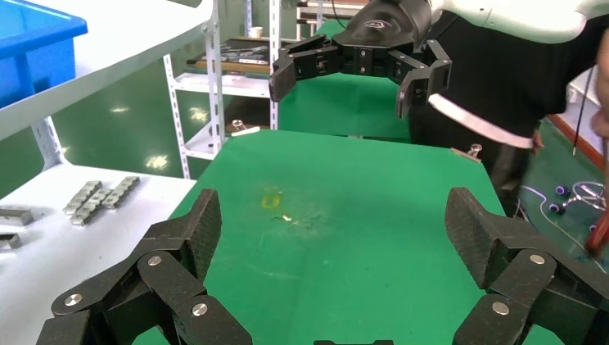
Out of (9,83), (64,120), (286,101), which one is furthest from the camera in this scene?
(64,120)

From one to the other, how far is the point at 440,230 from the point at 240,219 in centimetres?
34.1

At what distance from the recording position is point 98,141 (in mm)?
2313

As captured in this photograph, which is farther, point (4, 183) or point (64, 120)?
point (64, 120)

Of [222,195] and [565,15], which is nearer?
[565,15]

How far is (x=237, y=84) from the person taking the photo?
144.0cm

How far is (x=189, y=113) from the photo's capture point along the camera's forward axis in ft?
8.758

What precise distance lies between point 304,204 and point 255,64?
100.9 centimetres

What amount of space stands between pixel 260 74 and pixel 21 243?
1.069 meters

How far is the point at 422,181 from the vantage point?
725 millimetres

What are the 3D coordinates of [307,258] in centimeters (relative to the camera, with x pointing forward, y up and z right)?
(53.4, -12.9, 0.5)

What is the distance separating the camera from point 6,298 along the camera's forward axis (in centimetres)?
57.6

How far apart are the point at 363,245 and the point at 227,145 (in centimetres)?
40.6

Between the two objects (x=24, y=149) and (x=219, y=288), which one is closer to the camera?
(x=219, y=288)

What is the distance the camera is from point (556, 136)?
2873mm

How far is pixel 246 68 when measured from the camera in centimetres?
150.1

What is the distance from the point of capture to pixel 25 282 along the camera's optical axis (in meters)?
0.604

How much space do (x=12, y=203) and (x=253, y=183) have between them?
54.3 cm

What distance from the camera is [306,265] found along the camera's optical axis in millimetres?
524

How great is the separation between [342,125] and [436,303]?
95.6cm

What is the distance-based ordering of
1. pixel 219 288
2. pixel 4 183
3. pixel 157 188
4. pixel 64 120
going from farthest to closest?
pixel 64 120 > pixel 4 183 > pixel 157 188 > pixel 219 288

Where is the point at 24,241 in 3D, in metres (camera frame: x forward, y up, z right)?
(0.683, -0.133, -0.541)

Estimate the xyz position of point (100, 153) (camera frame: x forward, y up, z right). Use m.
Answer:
(2.189, 0.115, -1.255)
